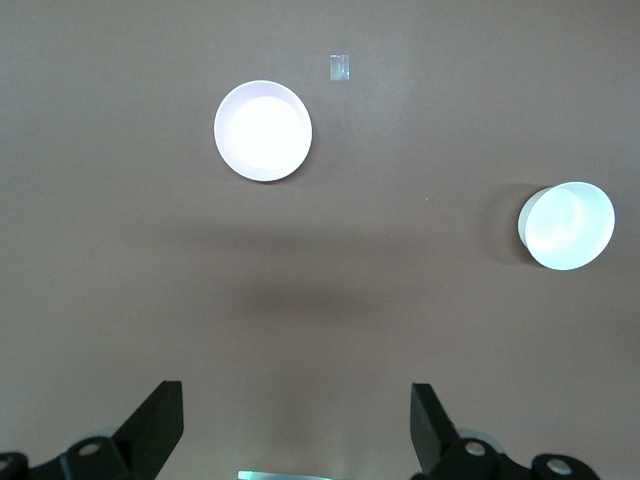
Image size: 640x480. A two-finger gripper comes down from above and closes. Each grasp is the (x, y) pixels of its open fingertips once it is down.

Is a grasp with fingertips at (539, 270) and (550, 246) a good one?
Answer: Yes

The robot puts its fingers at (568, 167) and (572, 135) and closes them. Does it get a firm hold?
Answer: No

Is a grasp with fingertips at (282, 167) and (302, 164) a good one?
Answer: No

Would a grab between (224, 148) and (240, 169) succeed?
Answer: No

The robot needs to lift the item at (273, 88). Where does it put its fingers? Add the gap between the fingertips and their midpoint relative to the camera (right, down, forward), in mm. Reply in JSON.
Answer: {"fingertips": [[248, 185], [255, 162]], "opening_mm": 32, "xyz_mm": [-95, -94, 518]}

